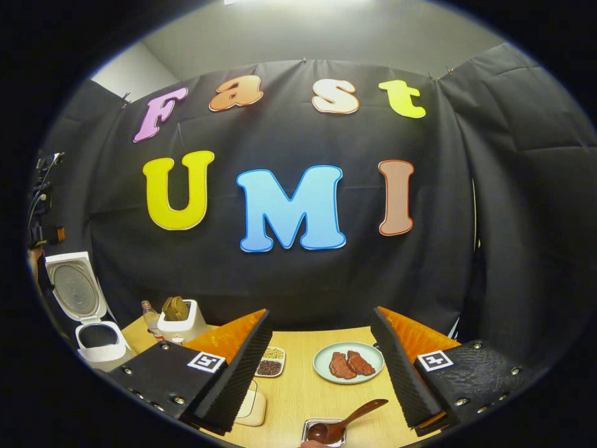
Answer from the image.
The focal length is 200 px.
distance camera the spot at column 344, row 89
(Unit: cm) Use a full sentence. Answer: The spot at column 344, row 89 appears at a camera distance of 62.4cm.
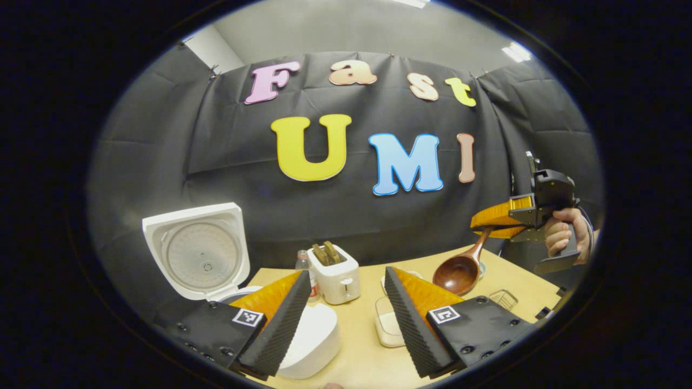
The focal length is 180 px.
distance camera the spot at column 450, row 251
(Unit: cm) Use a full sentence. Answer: The spot at column 450, row 251 appears at a camera distance of 80.4cm.
